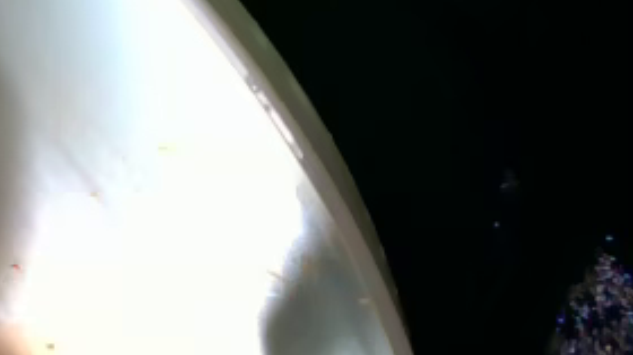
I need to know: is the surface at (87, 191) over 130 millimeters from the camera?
No.
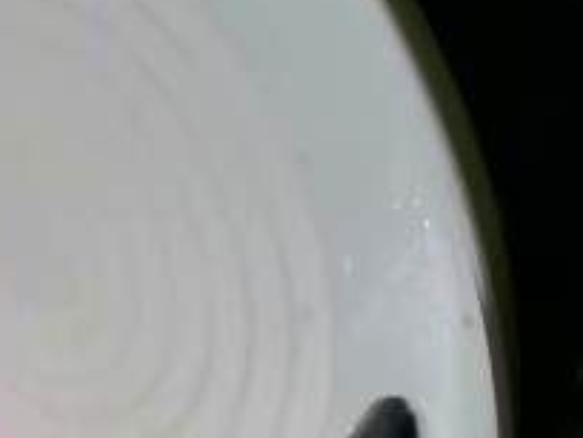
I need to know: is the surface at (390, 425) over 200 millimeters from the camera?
No.
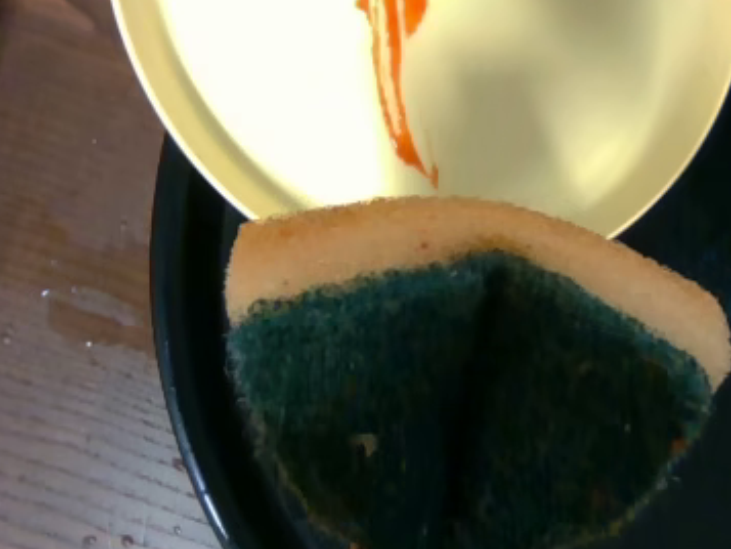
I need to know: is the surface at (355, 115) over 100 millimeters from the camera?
Yes.
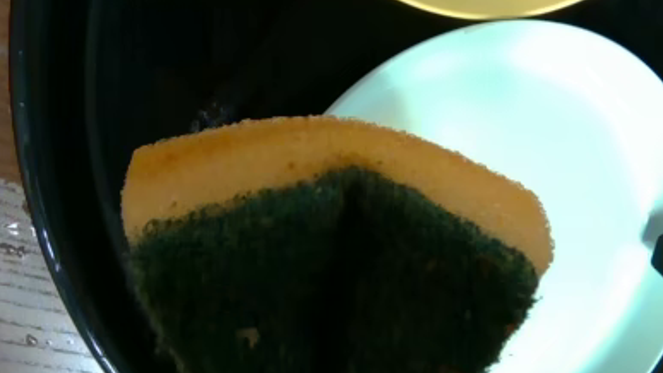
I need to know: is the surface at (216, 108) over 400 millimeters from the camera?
No.
